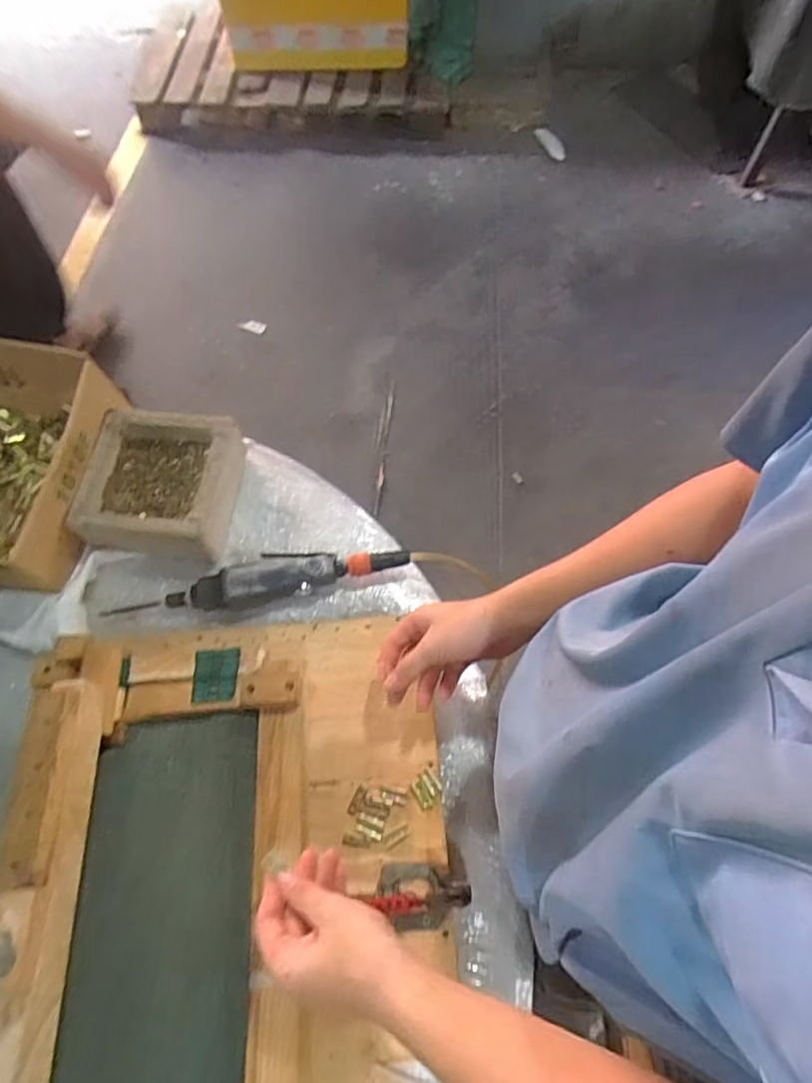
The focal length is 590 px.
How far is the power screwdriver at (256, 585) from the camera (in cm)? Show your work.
Opposite edges: (101, 616), (411, 555)
True size parallel to the image plane ≈ 37.8 cm
Size in pixels = √((411 − 101)² + (616 − 555)²) = 316 px
Distance = focal length × true size / size in pixels = 590 × 37.8 / 316 = 70.6 cm
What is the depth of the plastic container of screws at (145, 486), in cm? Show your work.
Opposite edges: (83, 474), (238, 496)
True size parallel to the image plane ≈ 19.6 cm
Size in pixels = √((238 − 83)² + (496 − 474)²) = 157 px
Distance = focal length × true size / size in pixels = 590 × 19.6 / 157 = 73.7 cm
